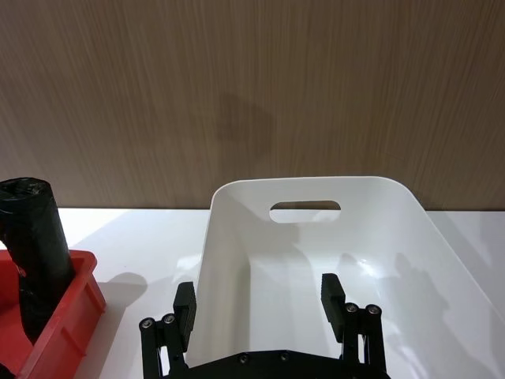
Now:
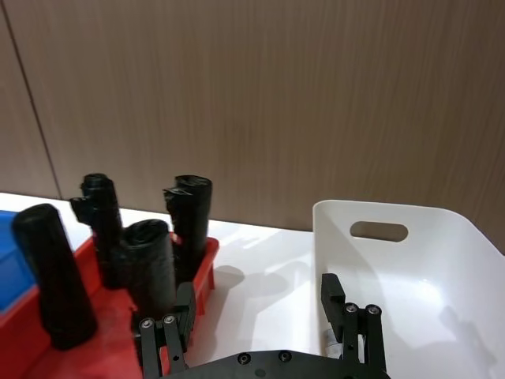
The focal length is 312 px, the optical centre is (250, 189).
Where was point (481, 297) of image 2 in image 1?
[423, 288]
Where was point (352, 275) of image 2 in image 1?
[280, 266]
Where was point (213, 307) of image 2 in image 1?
[101, 339]
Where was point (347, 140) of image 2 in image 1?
[260, 94]
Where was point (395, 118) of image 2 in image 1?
[316, 59]
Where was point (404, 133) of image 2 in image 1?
[329, 80]
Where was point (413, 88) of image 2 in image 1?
[334, 15]
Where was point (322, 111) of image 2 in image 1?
[221, 58]
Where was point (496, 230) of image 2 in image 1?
[440, 186]
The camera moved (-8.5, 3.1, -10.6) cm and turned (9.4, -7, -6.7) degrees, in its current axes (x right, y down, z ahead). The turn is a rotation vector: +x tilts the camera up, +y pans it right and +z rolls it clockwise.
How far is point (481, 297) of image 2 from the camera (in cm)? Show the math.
Match in image 1: (423, 288)
Lens distortion: small
Without the rotation = (423, 288) rotated by (-9.4, 7, 6.7) degrees = (475, 385)
Parallax in y = 385 - 297 = 88 px
Pixels from centre = 385 - 189 = 196 px
Depth = (focal length × move down - pixels from centre × move ahead) / parallax = (312 × 3.1 - 196 × (-10.6)) / 88 = (967.2 - (-2077.6)) / 88 = 3044.8 / 88 = 34.6 cm
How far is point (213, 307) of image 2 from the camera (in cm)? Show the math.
Match in image 1: (101, 339)
Lens distortion: small
Without the rotation = (101, 339) rotated by (-9.4, 7, 6.7) degrees = (115, 379)
Parallax in x = 115 - 213 = -98 px
Pixels from centre = 115 - 250 = -135 px
Depth = (focal length × move right - pixels from centre × move ahead) / parallax = (312 × (-8.5) - (-135) × (-10.6)) / (-98) = (-2652 - 1431) / (-98) = -4083 / (-98) = 41.7 cm
